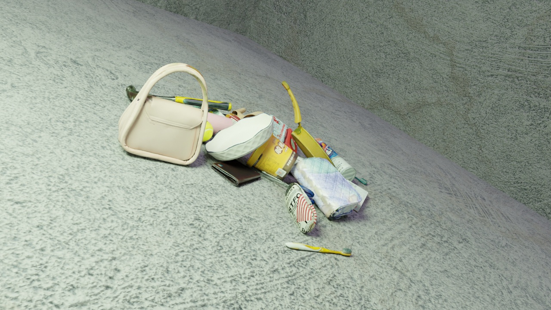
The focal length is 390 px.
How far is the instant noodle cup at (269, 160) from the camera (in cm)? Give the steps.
Edges: (257, 148), (290, 171)
Physical size ~ 11.5 cm
Size in the image = sqrt((290 - 257)**2 + (171 - 148)**2) = 40 px
Distance = focal length * physical size / size in the image = 390 * 11.5 / 40 = 112.1 cm
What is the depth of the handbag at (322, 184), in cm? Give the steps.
Edges: (302, 158), (348, 214)
Physical size ~ 20.8 cm
Size in the image = sqrt((348 - 302)**2 + (214 - 158)**2) = 72 px
Distance = focal length * physical size / size in the image = 390 * 20.8 / 72 = 112.7 cm
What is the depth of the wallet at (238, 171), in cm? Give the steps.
Edges: (211, 165), (260, 177)
Physical size ~ 13.6 cm
Size in the image = sqrt((260 - 211)**2 + (177 - 165)**2) = 50 px
Distance = focal length * physical size / size in the image = 390 * 13.6 / 50 = 106.1 cm
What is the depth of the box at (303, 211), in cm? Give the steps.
Edges: (288, 186), (312, 229)
Physical size ~ 12.4 cm
Size in the image = sqrt((312 - 288)**2 + (229 - 186)**2) = 49 px
Distance = focal length * physical size / size in the image = 390 * 12.4 / 49 = 98.7 cm
